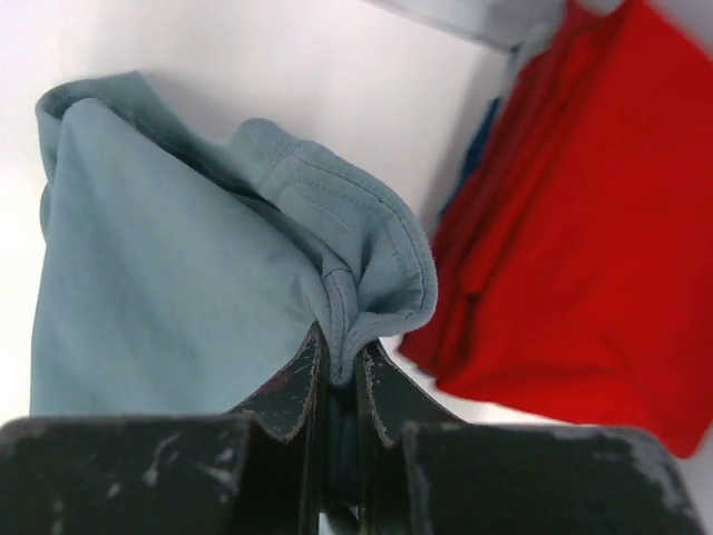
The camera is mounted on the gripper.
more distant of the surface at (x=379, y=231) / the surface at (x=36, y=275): The surface at (x=36, y=275)
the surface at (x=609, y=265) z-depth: 9.8 inches
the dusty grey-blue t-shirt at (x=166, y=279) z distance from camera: 8.3 inches
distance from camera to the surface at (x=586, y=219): 9.3 inches
